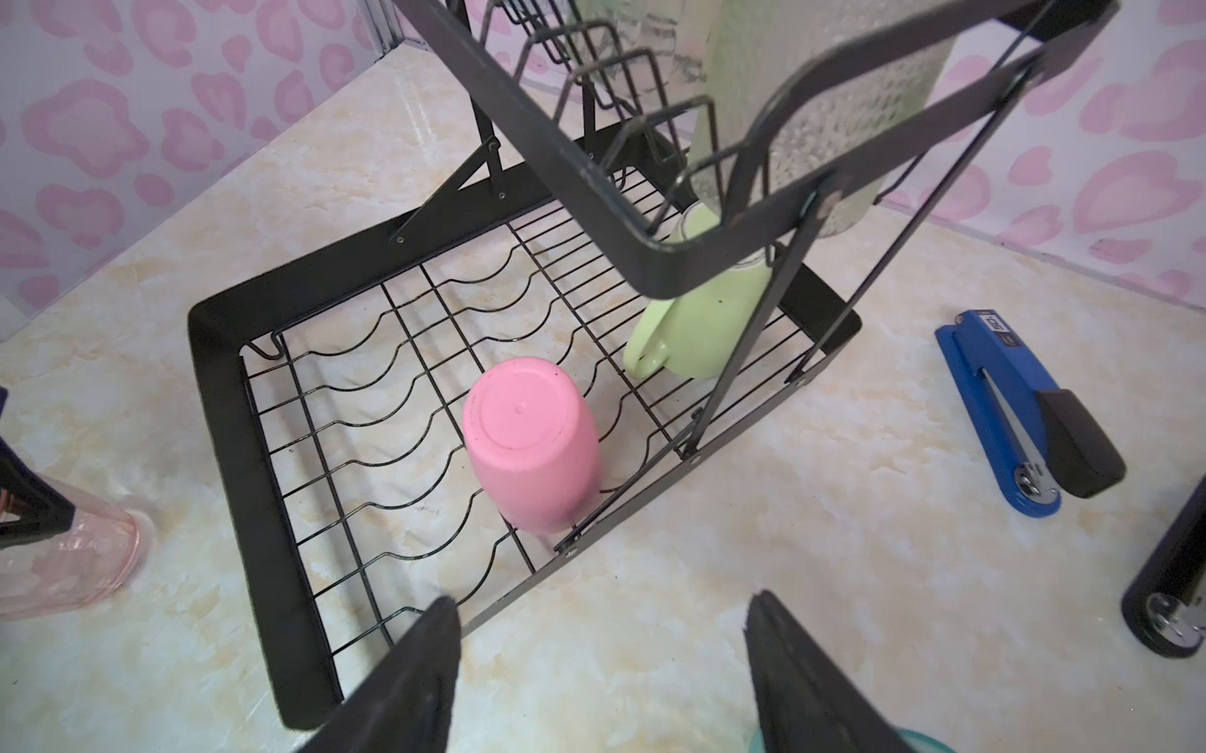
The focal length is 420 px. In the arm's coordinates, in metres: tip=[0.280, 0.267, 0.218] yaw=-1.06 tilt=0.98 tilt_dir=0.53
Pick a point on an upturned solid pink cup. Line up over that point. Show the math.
Upturned solid pink cup: pixel (528, 443)
Spot straight below the gripper: (603, 629)
Gap right in the picture ≈ -0.033 m
Gap up in the picture ≈ 0.071 m
Picture right, in the arm's axes = (cos(yaw), sin(yaw)) = (cos(-1.06), sin(-1.06)) = (0.489, -0.872)
Picture up, in the arm's axes = (-sin(yaw), cos(yaw)) = (0.872, 0.489)
Move = gap right * picture right + gap up * picture up = -0.033 * (0.489, -0.872) + 0.071 * (0.872, 0.489) = (0.046, 0.063) m
Goal = tip + move = (0.280, 0.267) + (0.046, 0.063) = (0.326, 0.330) m
Length of the move = sqrt(0.046^2 + 0.063^2) = 0.078 m
Already lined up (within 0.02 m)? 0.078 >= 0.02, so no
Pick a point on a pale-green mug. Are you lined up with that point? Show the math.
Pale-green mug: pixel (698, 333)
Spot straight below the gripper: (603, 629)
Gap right in the picture ≈ 0.067 m
Gap up in the picture ≈ 0.163 m
Picture right, in the arm's axes = (cos(yaw), sin(yaw)) = (cos(-1.06), sin(-1.06)) = (0.489, -0.872)
Picture up, in the arm's axes = (-sin(yaw), cos(yaw)) = (0.872, 0.489)
Move = gap right * picture right + gap up * picture up = 0.067 * (0.489, -0.872) + 0.163 * (0.872, 0.489) = (0.175, 0.021) m
Goal = tip + move = (0.280, 0.267) + (0.175, 0.021) = (0.455, 0.288) m
Length of the move = sqrt(0.175^2 + 0.021^2) = 0.176 m
Lined up (within 0.02 m)? 0.176 >= 0.02, so no
